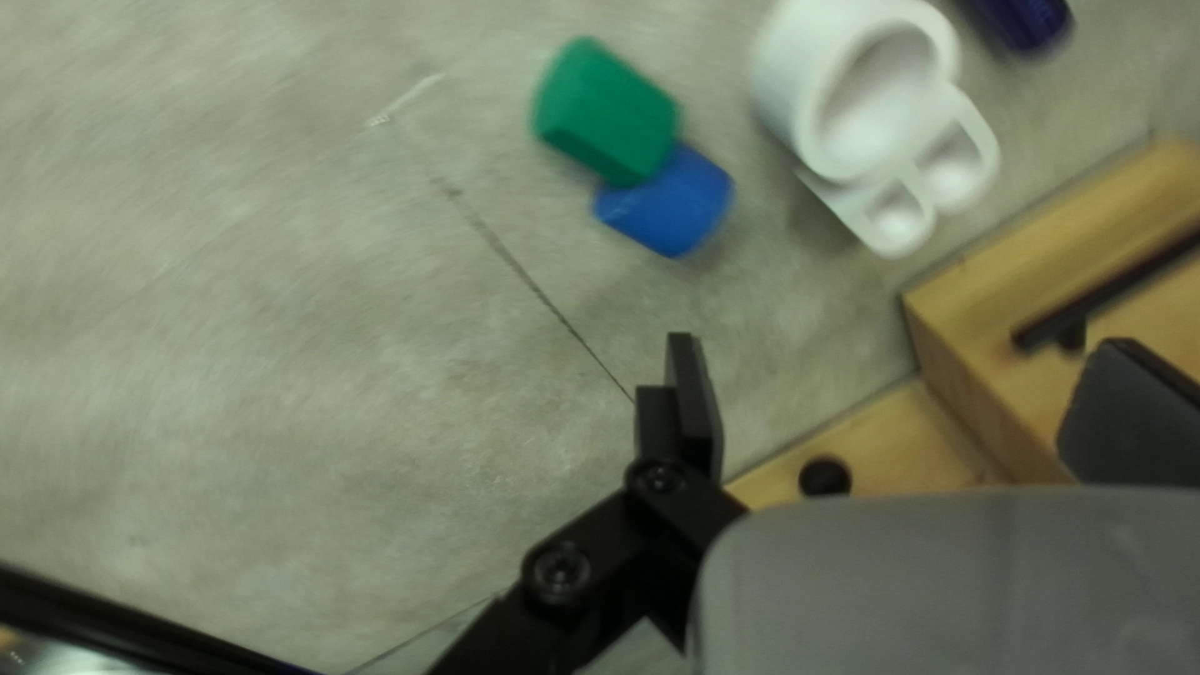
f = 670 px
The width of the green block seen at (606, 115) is 36 millimeters.
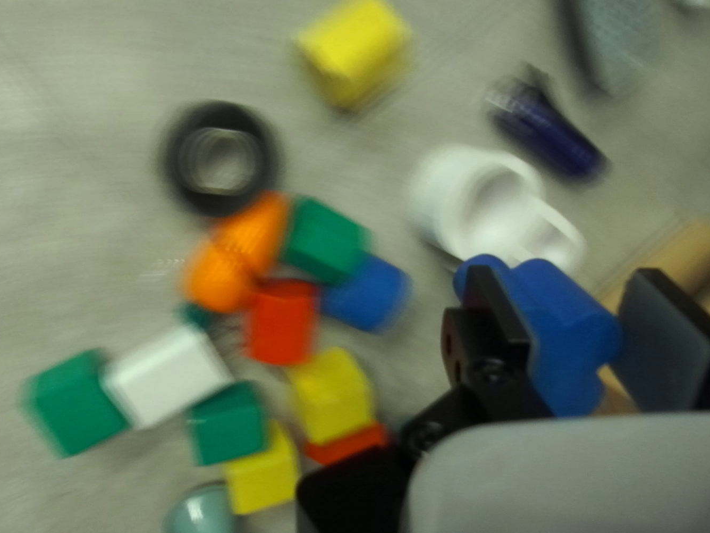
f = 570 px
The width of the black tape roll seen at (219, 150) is 53 millimeters.
